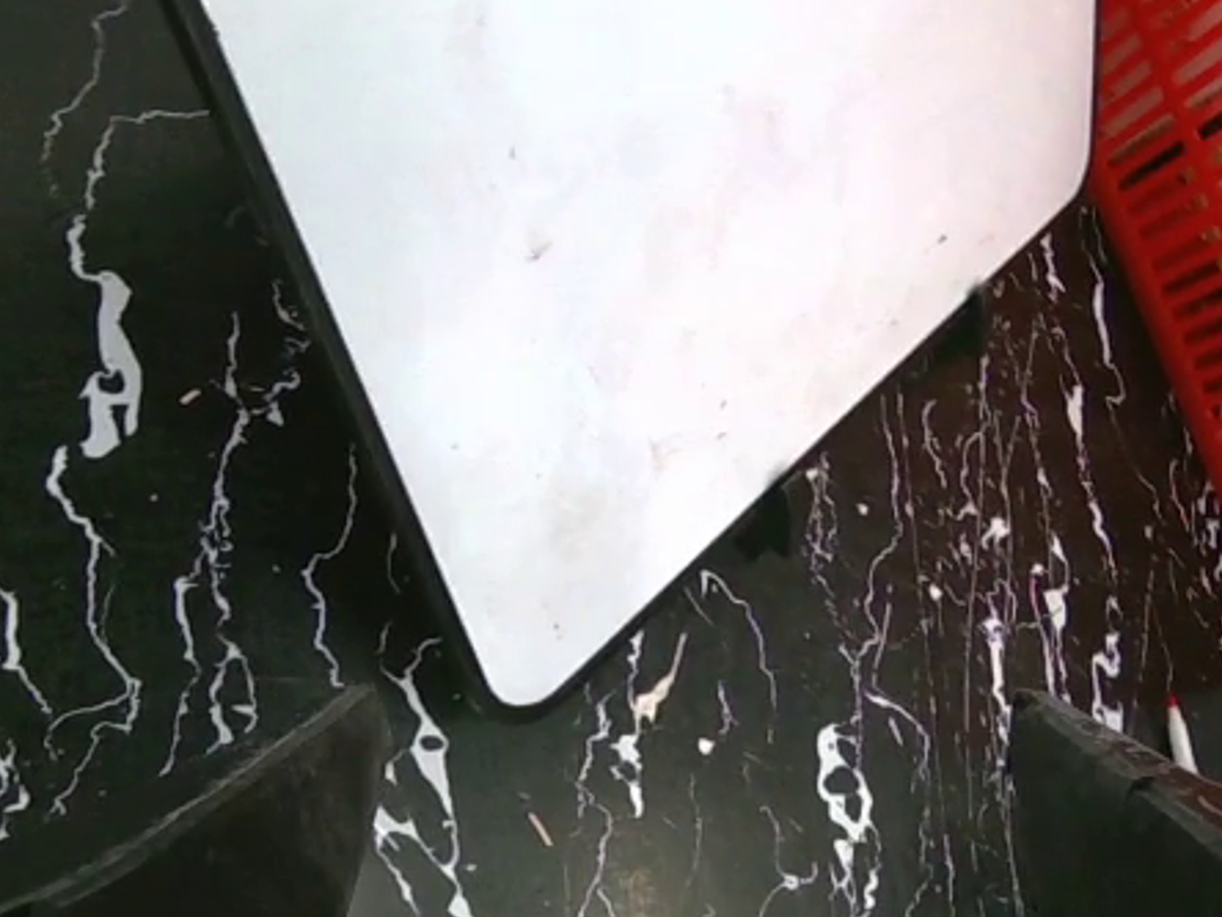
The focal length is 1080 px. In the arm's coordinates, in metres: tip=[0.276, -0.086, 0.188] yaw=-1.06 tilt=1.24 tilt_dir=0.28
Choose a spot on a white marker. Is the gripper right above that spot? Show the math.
White marker: pixel (1176, 717)
Going straight down, the gripper lands at: (316, 796)
Gap right in the image ≈ 0.407 m
Gap up in the image ≈ 0.064 m
Image right, in the arm's axes = (cos(yaw), sin(yaw)) = (cos(-1.06), sin(-1.06)) = (0.489, -0.872)
Image up, in the arm's axes = (-sin(yaw), cos(yaw)) = (0.872, 0.489)
Move = gap right * image right + gap up * image up = 0.407 * (0.489, -0.872) + 0.064 * (0.872, 0.489) = (0.255, -0.324) m
New position = tip + move = (0.276, -0.086) + (0.255, -0.324) = (0.531, -0.410) m
Length of the move = sqrt(0.255^2 + (-0.324)^2) = 0.412 m
Lined up (within 0.02 m)? 0.412 >= 0.02, so no
